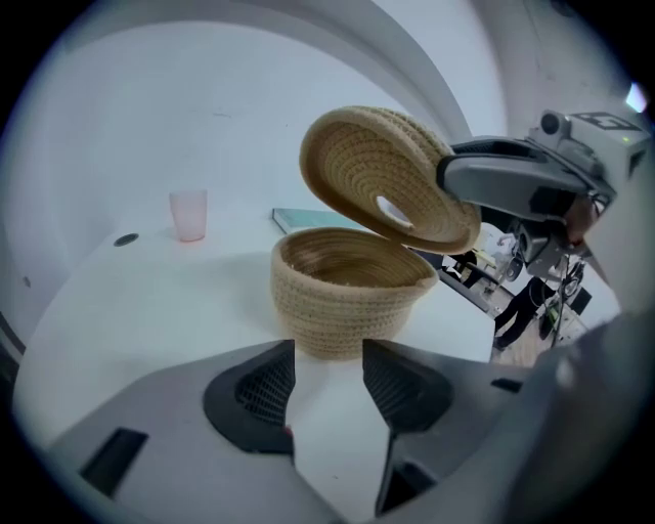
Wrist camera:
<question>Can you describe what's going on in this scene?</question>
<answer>A robot gripper is holding a woven lid above a matching open basket on a white table. A pinkish translucent cup and a flat teal item sit further back on the table, and another gripper's jaws are visible in the foreground. In the background on the right, part of a person and some cables can be seen.</answer>
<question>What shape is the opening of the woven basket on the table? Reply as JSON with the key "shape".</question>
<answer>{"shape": "round"}</answer>
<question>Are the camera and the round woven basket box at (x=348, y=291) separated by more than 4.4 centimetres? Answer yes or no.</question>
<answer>Yes.</answer>
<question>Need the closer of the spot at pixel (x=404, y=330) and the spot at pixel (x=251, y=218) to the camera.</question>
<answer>The spot at pixel (x=404, y=330), it seems.</answer>
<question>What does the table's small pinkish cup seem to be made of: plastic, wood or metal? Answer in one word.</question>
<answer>Plastic</answer>
